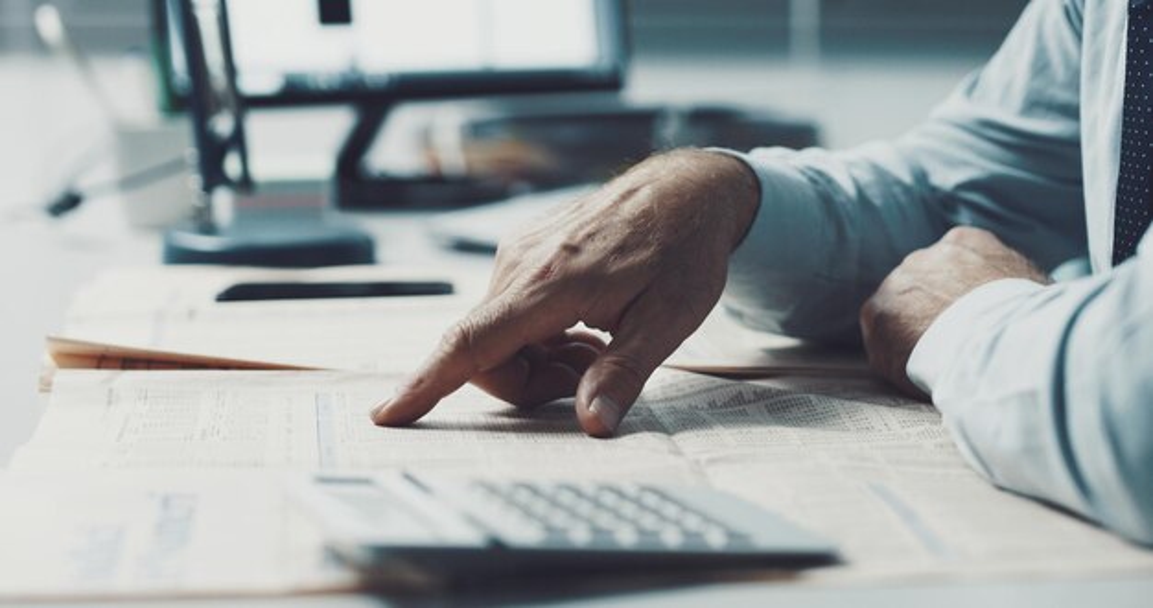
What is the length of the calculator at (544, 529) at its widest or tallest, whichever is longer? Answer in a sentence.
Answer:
It's about 16.9 cm long.
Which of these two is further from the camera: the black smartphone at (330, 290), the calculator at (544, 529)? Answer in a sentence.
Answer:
That would be the black smartphone.
